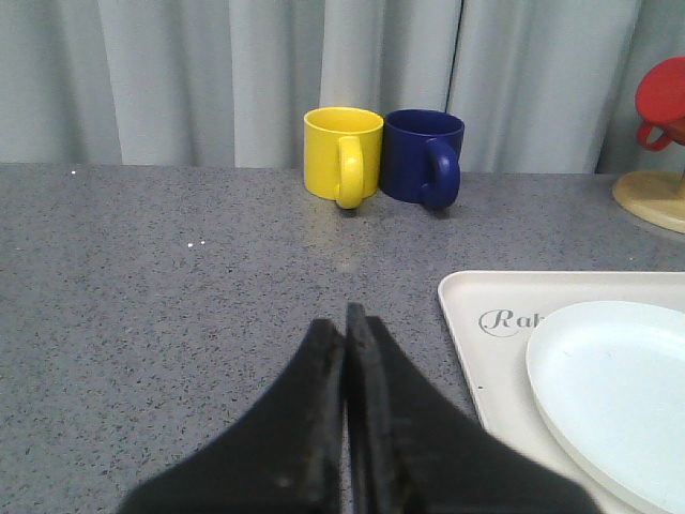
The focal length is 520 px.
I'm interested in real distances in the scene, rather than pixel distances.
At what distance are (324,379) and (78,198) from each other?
559 millimetres

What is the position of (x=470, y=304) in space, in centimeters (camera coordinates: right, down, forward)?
(10.4, 5.9, 43.2)

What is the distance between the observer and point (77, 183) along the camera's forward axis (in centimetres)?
60.0

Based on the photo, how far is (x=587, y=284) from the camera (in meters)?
0.459

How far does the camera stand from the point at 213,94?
2.108 feet

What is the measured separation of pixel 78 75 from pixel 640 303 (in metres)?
0.638

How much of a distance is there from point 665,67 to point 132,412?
547 mm

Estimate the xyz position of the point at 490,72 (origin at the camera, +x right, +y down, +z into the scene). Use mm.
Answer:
(172, -188, 617)

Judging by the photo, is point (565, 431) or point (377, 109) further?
point (377, 109)

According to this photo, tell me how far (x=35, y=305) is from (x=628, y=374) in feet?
1.450

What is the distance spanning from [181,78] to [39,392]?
0.403 metres

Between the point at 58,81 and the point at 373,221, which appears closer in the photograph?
the point at 373,221

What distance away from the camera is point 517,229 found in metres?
0.548

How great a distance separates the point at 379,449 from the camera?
0.077m

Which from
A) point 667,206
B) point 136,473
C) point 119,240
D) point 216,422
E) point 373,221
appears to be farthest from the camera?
point 667,206

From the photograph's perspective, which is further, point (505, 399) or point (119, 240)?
point (119, 240)

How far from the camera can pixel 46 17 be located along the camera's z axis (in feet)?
1.941

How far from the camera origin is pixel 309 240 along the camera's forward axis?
0.513 meters

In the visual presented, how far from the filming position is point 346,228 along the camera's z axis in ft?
1.755

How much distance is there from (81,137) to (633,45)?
2.226ft

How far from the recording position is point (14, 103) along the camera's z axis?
2.017ft

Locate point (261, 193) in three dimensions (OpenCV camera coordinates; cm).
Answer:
(-9.3, -4.5, 59.7)

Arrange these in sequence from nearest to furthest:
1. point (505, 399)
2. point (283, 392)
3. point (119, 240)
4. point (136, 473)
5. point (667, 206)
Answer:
point (283, 392) < point (136, 473) < point (505, 399) < point (119, 240) < point (667, 206)
